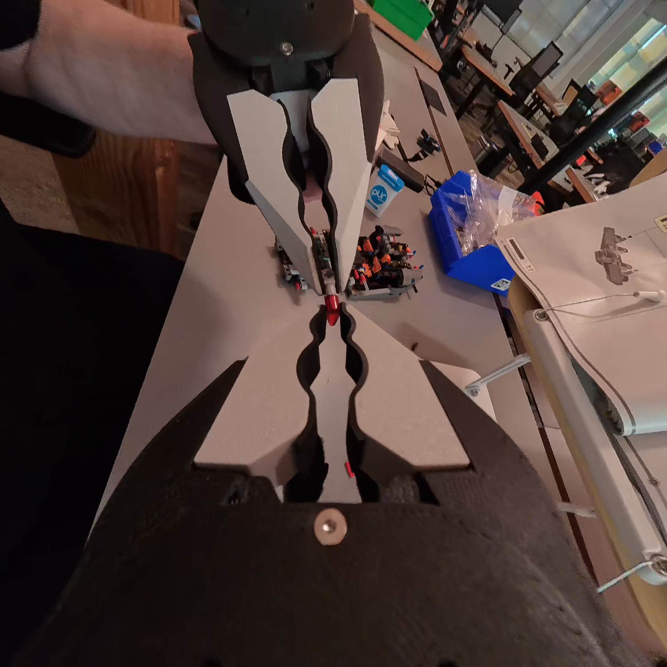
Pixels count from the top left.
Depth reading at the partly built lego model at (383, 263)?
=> 428 mm.
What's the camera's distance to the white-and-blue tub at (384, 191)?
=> 508 mm.
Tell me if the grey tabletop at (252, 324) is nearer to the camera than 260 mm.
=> No.
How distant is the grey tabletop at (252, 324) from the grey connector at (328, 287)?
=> 205 mm.
